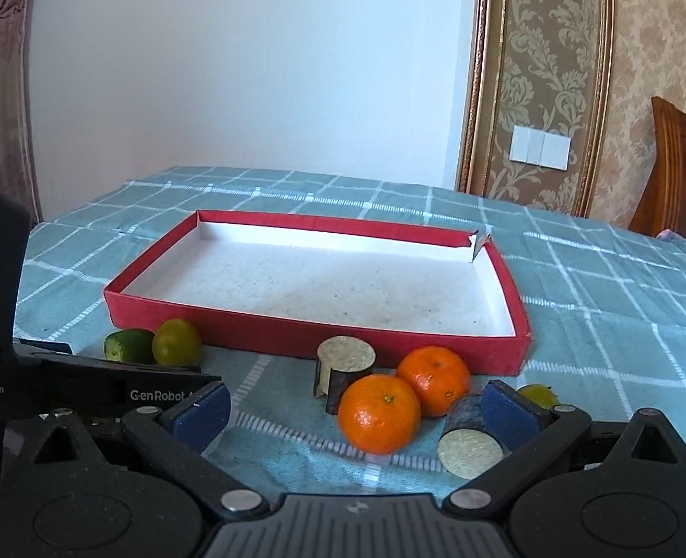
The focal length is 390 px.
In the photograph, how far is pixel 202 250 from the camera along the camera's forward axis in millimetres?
399

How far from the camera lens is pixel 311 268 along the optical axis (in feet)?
1.23

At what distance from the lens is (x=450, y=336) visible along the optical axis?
239 millimetres

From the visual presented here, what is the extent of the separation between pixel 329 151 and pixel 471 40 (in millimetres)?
440

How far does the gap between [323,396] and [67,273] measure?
32.1 cm

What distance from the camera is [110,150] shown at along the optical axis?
887 mm

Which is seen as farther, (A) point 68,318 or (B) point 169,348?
(A) point 68,318

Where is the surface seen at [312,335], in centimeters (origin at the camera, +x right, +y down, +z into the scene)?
(-2.0, 3.6, 24.8)

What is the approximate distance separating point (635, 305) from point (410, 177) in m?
0.69

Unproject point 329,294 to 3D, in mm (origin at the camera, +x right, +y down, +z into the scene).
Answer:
(-11, 13, 337)

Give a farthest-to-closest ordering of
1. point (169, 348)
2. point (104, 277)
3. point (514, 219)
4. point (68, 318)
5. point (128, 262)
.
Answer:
1. point (514, 219)
2. point (128, 262)
3. point (104, 277)
4. point (68, 318)
5. point (169, 348)

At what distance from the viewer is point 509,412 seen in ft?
0.34

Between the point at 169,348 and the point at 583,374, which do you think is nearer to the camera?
the point at 169,348

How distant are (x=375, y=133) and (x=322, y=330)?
2.558 feet

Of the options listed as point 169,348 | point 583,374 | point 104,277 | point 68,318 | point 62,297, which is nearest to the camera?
point 169,348

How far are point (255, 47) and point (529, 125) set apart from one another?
686 millimetres

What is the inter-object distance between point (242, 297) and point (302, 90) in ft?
2.34

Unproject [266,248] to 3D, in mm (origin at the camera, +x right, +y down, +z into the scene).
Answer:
(-81, -32, 407)

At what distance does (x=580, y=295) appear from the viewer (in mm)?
368

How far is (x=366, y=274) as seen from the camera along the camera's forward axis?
1.222ft

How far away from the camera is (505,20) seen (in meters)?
0.70

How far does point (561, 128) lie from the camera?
822mm

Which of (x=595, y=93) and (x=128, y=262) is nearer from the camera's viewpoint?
(x=128, y=262)
